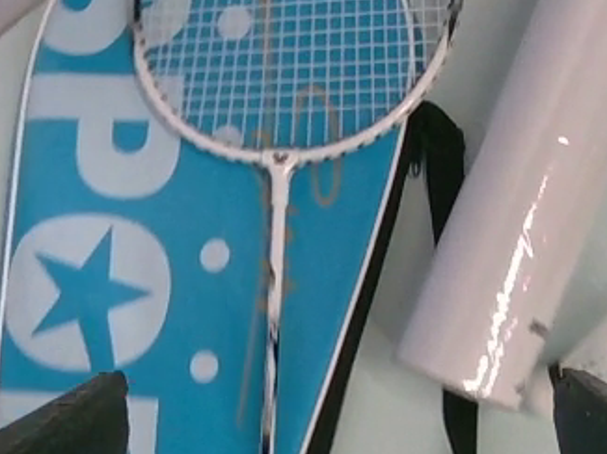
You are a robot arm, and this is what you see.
From the wrist camera's view, if the gripper slides right, is it moving toward or away from the white tube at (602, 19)?
[a] toward [b] away from
Answer: [a] toward
If this image were spun half a turn, would the gripper appear right of the white tube?
[a] no [b] yes
Answer: [b] yes
